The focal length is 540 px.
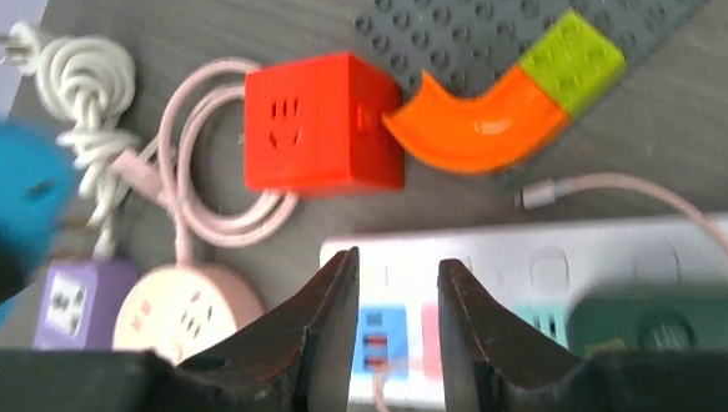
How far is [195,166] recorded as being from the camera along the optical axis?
363mm

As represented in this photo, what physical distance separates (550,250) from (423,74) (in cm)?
10.2

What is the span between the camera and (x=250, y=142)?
26.6 centimetres

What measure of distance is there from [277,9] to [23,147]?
0.735ft

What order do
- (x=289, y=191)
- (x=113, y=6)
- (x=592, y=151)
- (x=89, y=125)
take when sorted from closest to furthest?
(x=592, y=151) < (x=289, y=191) < (x=89, y=125) < (x=113, y=6)

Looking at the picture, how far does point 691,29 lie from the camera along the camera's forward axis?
0.749ft

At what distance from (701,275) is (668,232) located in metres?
0.020

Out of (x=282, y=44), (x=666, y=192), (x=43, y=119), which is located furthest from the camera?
(x=43, y=119)

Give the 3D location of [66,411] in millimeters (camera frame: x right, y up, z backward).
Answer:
(-17, -12, -33)

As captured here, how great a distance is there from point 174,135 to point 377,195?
0.155m

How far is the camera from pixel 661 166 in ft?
0.758

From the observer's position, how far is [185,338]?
31.8 centimetres

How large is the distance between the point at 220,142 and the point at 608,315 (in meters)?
0.267

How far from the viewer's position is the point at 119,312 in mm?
372

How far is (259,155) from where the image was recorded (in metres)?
0.263

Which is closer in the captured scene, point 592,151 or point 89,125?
point 592,151

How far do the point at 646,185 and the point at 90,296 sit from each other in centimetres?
32.9

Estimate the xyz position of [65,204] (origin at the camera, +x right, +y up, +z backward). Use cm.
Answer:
(-8.5, 0.1, -16.1)

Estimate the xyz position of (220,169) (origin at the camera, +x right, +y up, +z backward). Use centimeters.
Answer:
(-9.0, 2.3, -35.2)

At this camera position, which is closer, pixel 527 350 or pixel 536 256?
pixel 527 350

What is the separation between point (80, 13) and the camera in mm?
431

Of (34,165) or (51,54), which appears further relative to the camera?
(51,54)

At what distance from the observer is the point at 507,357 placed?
0.255ft
